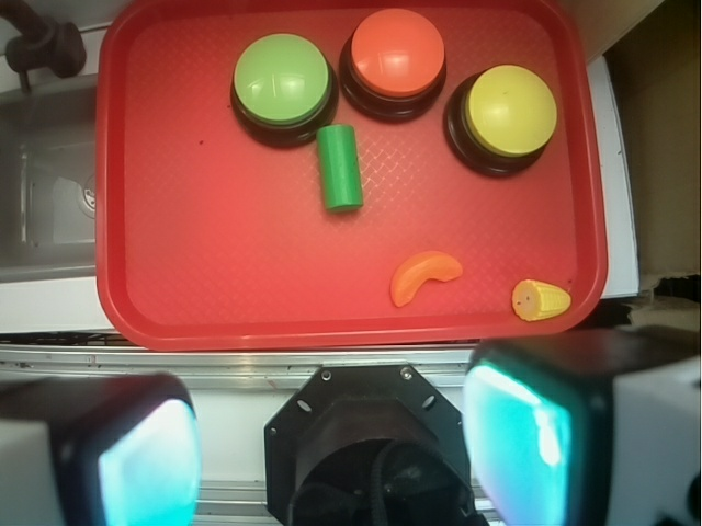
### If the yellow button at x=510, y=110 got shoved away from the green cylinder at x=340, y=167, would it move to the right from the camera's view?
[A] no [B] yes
[B]

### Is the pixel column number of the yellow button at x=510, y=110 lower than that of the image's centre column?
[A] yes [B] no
[B]

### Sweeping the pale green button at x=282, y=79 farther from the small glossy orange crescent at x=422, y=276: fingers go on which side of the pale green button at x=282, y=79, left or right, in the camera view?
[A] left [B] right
[B]

